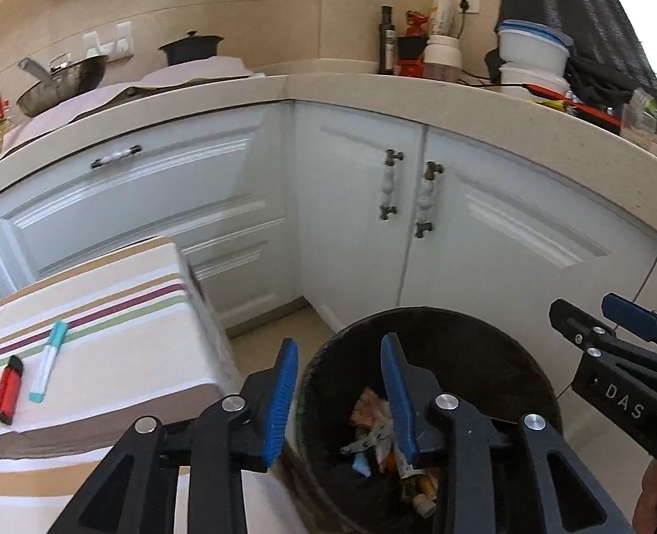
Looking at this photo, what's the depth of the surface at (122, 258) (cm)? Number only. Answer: 31.3
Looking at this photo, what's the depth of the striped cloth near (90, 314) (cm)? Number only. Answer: 23.2
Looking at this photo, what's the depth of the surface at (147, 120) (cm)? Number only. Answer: 47.0
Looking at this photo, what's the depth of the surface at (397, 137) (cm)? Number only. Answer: 42.3
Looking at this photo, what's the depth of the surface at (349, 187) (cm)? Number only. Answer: 57.8
